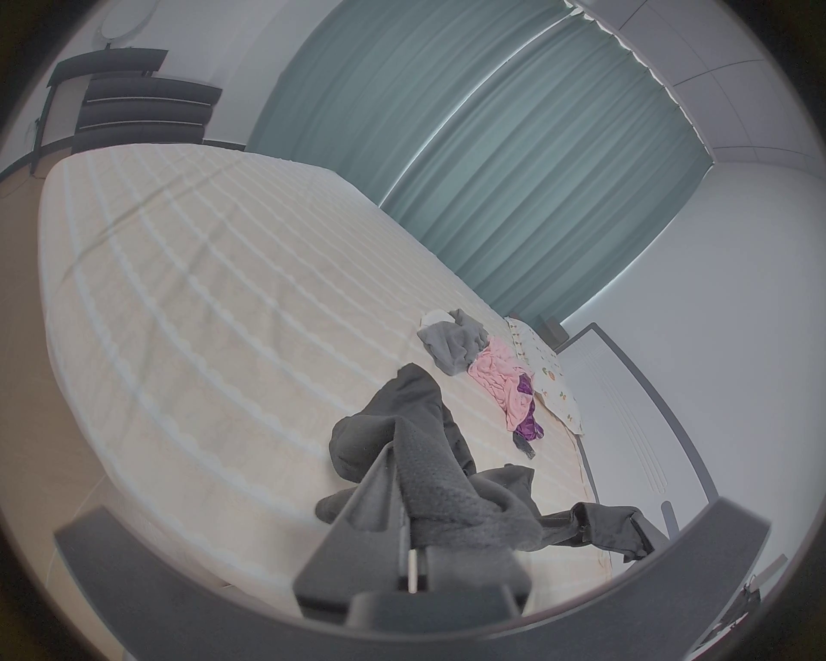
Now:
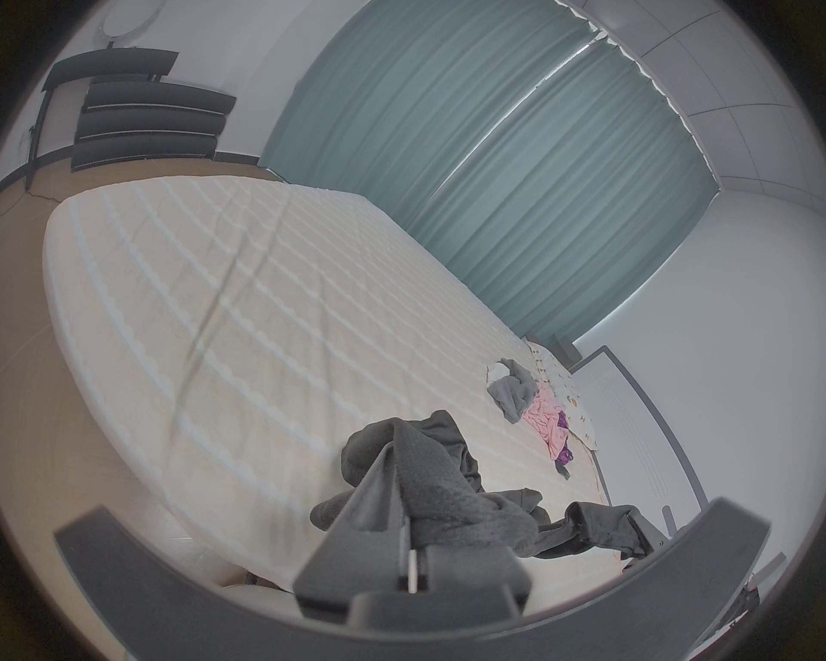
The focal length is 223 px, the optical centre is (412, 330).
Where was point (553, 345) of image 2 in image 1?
[539, 326]
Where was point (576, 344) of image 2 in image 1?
[563, 324]
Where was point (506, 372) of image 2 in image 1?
[448, 319]
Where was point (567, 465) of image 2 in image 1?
[533, 442]
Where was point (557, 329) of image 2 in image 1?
[543, 309]
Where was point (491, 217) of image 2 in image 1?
[465, 189]
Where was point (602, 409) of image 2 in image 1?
[590, 388]
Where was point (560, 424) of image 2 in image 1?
[522, 388]
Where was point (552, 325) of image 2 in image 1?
[537, 304]
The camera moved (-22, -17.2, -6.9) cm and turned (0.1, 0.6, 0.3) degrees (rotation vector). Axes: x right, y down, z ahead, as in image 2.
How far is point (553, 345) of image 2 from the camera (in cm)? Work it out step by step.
Match in image 1: (539, 326)
Lens distortion: too large to triangulate
Estimated depth ≈ 178.1 cm
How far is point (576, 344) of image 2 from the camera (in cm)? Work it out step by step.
Match in image 1: (563, 324)
Lens distortion: too large to triangulate
Estimated depth ≈ 167.0 cm
